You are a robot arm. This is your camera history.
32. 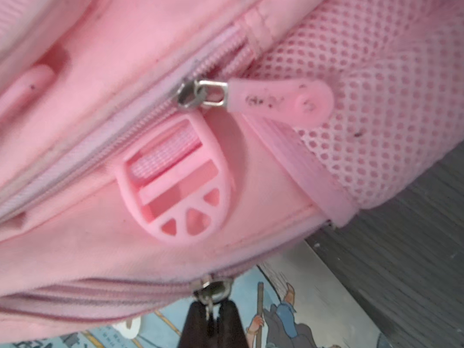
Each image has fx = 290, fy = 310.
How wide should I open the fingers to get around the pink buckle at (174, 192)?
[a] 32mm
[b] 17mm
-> a
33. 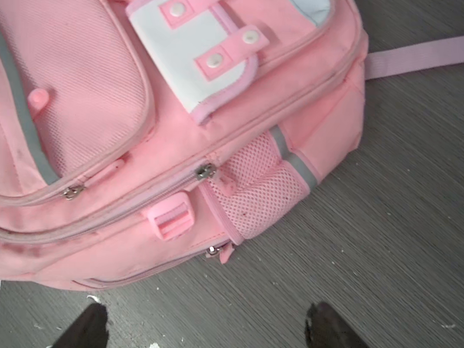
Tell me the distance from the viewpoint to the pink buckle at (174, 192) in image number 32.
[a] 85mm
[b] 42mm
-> a
